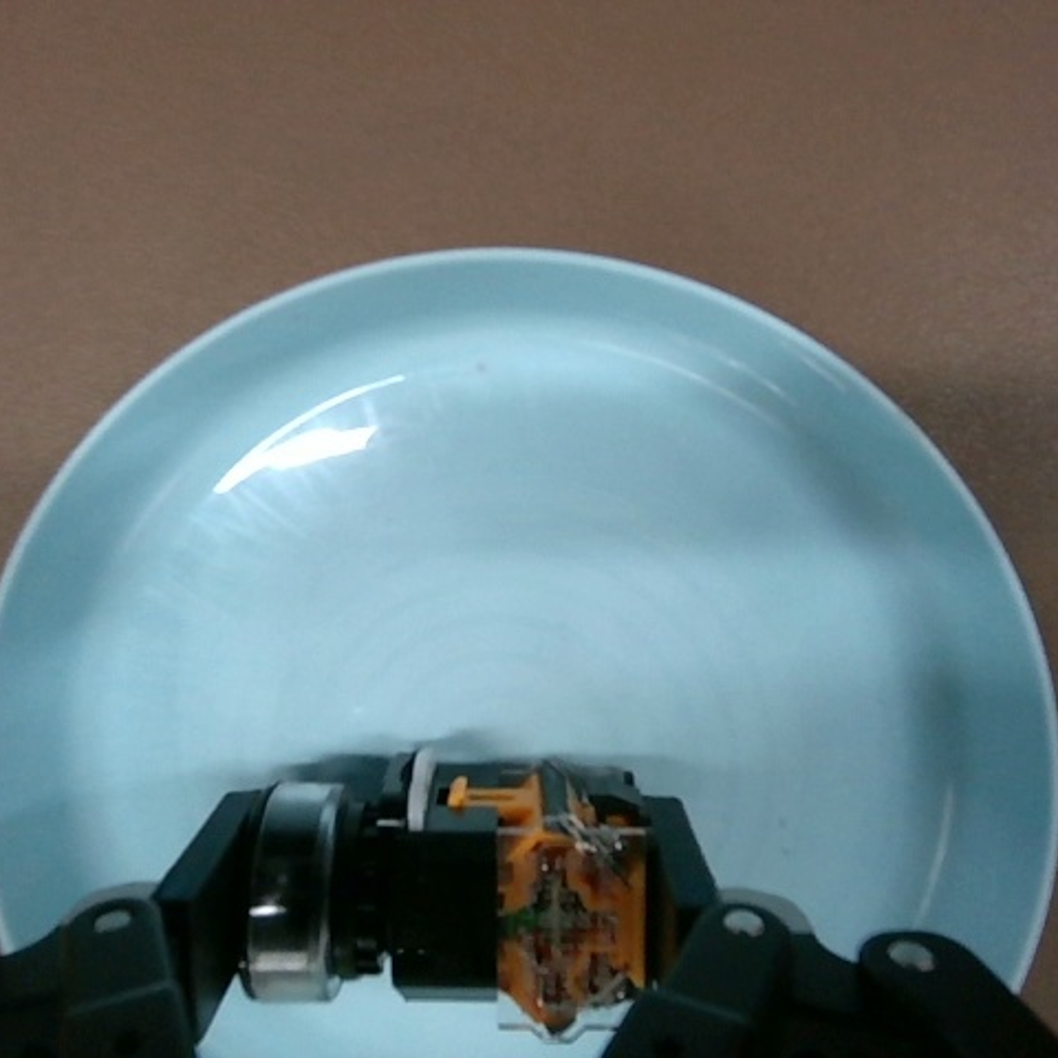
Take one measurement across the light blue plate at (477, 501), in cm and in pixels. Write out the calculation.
True span ≈ 17.0 cm
Edges: (1, 587), (1032, 626)
Span in the image = √((1032 - 1)² + (626 - 587)²) = 1032 px
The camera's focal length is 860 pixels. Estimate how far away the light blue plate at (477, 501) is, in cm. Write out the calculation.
Depth = focal length × true span / span in the image = 860 × 17.0 / 1032 = 14.2 cm
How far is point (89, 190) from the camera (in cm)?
15.4
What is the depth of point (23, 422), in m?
0.160
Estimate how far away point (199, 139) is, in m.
0.152
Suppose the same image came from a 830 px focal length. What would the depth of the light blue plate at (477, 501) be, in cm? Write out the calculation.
Depth = focal length × true span / span in the image = 830 × 17.0 / 1032 = 13.7 cm
